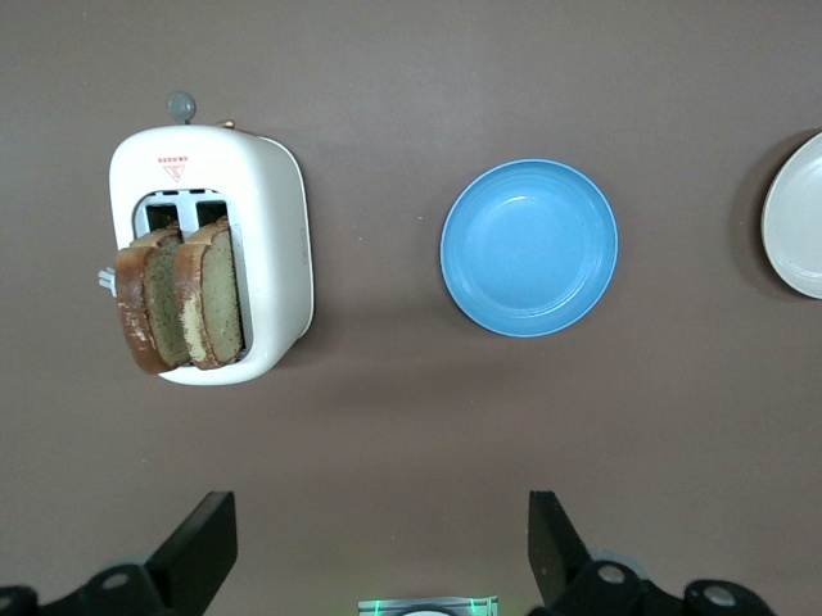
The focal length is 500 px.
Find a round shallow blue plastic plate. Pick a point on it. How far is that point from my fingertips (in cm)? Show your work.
Where the fingertips would meet: at (383, 501), depth ~ 16.4 cm
Round shallow blue plastic plate: at (529, 234), depth ~ 56.6 cm
Forward = object depth - fingertip depth = 56.6 - 16.4 = 40.2 cm
Right of the fingertips ~ 14.1 cm
Down from the fingertips ~ -15.2 cm
Total distance = sqrt(forward**2 + right**2 + down**2) = sqrt(40.2**2 + 14.1**2 + (-15.2)**2) = 45.2 cm
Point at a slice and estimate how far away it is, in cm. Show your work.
Position in the image: (203, 263)
Edge pixels: (198, 230), (216, 367)
Size in pixels = sqrt((216 - 198)**2 + (367 - 230)**2) = 138 px
Real size ~ 10.4 cm
Distance from the camera = focal length * real size / size in pixels = 500 * 10.4 / 138 = 37.7 cm
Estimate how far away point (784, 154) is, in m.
0.552
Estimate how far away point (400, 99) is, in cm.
53.5
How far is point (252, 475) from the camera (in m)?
0.642
